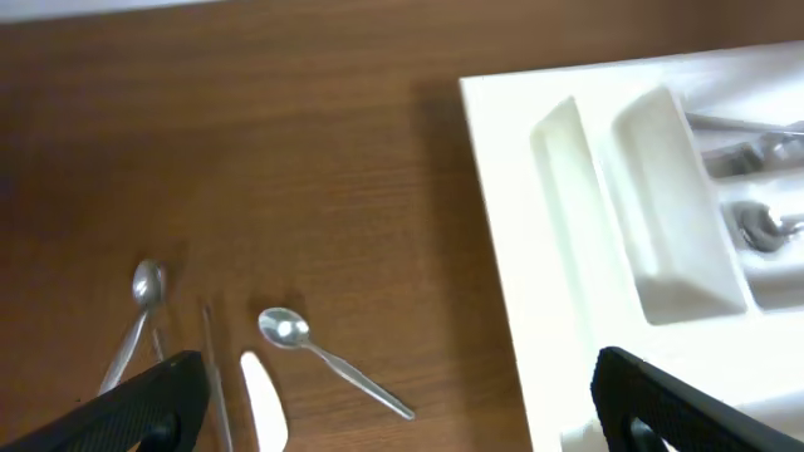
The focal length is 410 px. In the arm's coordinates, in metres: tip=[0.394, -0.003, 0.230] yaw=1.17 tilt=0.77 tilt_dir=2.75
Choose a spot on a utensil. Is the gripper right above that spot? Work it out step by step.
Utensil: at (148, 278)
Where the gripper would land: (405, 364)
Error right in the image ~ -0.208 m
Error up in the image ~ 0.065 m
Image right, in the arm's axes = (cos(yaw), sin(yaw)) = (cos(1.17), sin(1.17)) = (0.390, 0.921)
Image up, in the arm's axes = (-sin(yaw), cos(yaw)) = (-0.921, 0.390)
Move = error right * image right + error up * image up = -0.208 * (0.390, 0.921) + 0.065 * (-0.921, 0.390) = (-0.141, -0.166) m
Goal = tip + move = (0.394, -0.003) + (-0.141, -0.166) = (0.253, -0.169) m
Distance to move = sqrt((-0.141)**2 + (-0.166)**2) = 0.218 m
Lined up (within 0.02 m)? 0.218 >= 0.02, so no
